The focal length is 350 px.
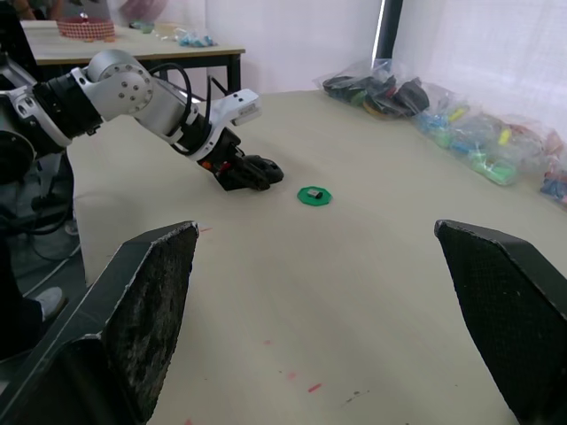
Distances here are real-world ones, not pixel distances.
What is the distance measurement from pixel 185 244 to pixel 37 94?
0.37 metres

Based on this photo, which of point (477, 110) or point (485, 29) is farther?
point (485, 29)

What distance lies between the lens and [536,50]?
0.72 m

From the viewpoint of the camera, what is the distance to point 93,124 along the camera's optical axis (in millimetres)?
382

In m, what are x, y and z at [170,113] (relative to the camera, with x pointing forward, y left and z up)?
(0.416, 0.132, 0.119)

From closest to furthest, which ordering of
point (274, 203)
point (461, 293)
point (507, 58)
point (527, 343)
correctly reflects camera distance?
point (527, 343), point (461, 293), point (274, 203), point (507, 58)

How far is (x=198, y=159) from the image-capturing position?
1.520 ft

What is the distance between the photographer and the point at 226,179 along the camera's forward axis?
0.49 meters

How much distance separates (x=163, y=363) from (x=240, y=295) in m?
0.27

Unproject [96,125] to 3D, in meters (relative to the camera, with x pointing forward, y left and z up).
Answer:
(0.386, 0.207, 0.098)

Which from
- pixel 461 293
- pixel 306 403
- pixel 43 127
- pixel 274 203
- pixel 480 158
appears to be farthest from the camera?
pixel 480 158

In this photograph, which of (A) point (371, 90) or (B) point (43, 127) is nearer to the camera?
(B) point (43, 127)

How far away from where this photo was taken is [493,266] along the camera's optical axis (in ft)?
0.24

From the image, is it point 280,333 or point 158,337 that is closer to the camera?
point 158,337

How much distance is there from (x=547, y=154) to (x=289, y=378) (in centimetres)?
56.2

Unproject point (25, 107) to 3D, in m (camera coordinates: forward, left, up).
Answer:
(0.343, 0.256, 0.105)

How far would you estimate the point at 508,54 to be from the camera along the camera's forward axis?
772mm

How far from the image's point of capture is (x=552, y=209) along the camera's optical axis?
0.51m

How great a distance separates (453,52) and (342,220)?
721mm

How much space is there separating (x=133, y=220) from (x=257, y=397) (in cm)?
27.2

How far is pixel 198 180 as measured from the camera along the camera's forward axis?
1.697ft

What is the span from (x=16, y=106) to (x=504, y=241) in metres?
0.43

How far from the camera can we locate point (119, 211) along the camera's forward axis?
1.452 ft
